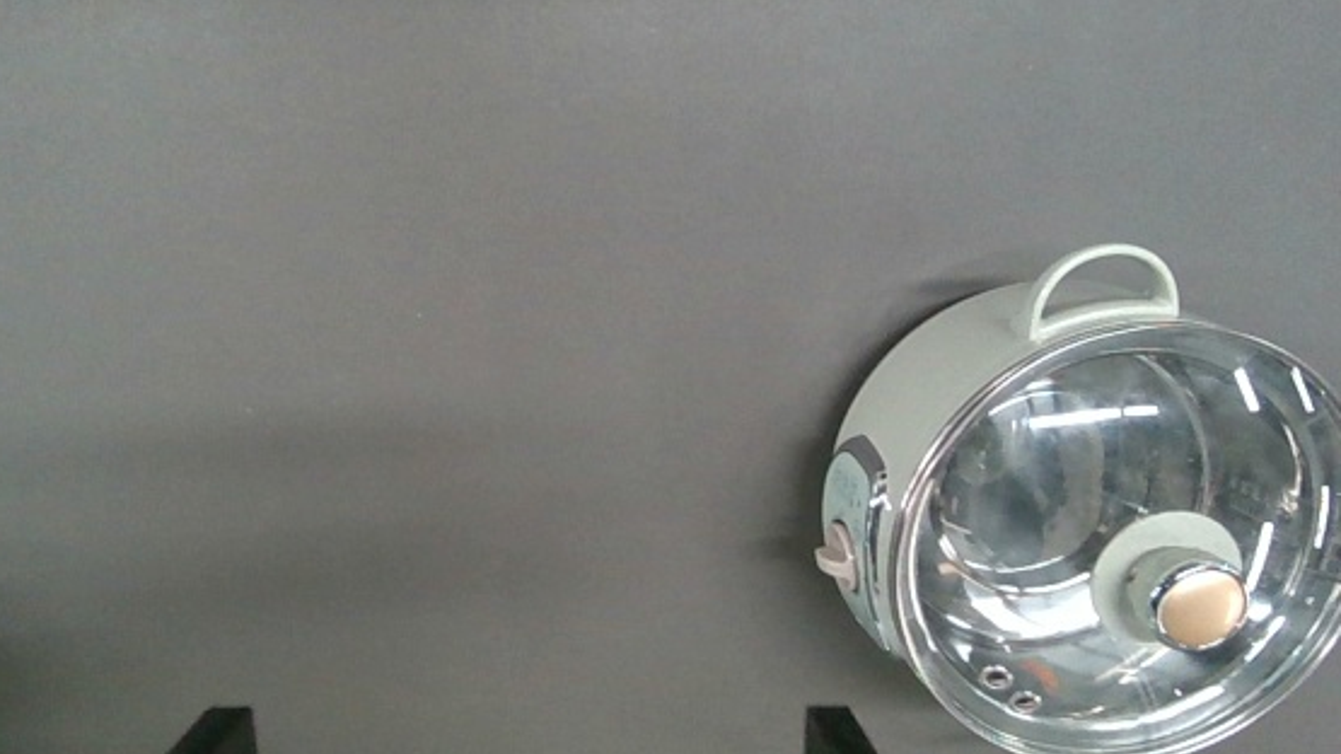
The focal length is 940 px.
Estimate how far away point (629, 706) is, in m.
0.639
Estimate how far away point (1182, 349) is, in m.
0.460
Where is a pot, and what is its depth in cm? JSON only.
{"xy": [1086, 477], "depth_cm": 54.4}
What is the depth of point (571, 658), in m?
0.629
